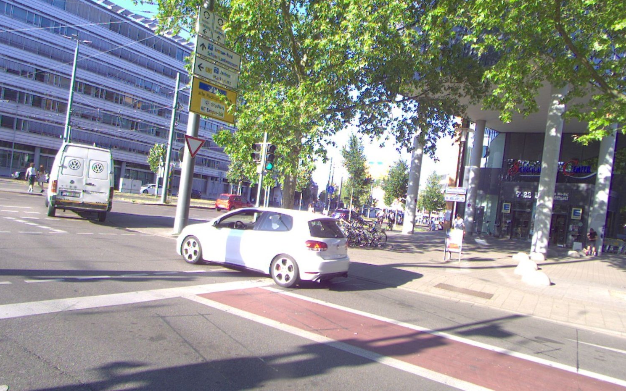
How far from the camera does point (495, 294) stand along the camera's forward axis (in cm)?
959

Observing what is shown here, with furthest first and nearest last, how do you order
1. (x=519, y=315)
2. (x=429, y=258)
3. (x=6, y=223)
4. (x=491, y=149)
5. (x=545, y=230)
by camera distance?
(x=491, y=149) → (x=545, y=230) → (x=429, y=258) → (x=6, y=223) → (x=519, y=315)

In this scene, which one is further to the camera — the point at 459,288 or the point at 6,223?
the point at 6,223

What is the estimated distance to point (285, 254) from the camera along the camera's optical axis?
7947 millimetres

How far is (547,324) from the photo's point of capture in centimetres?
748

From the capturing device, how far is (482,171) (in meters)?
39.2

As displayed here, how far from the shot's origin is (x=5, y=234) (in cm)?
982

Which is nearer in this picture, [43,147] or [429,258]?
[429,258]

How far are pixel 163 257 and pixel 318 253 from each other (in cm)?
416

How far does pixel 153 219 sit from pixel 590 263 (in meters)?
22.8

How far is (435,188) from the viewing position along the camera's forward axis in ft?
172

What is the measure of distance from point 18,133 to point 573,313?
2454 inches

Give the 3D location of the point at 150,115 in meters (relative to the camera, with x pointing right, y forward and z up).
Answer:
(-26.14, 67.54, 12.33)

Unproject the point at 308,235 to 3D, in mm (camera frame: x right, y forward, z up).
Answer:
(-93, 7928, -737)

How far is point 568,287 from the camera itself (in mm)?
12553

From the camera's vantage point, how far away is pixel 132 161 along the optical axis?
65.6 m

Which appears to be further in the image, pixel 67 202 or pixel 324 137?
pixel 324 137

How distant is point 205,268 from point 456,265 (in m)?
10.5

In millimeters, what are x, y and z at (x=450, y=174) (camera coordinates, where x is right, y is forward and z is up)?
(13104, 39471, 1926)

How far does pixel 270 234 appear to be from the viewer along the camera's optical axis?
27.1 ft

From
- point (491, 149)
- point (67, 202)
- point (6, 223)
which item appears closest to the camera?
point (6, 223)

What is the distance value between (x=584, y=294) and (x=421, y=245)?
37.0 ft

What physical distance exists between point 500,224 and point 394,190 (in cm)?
1268
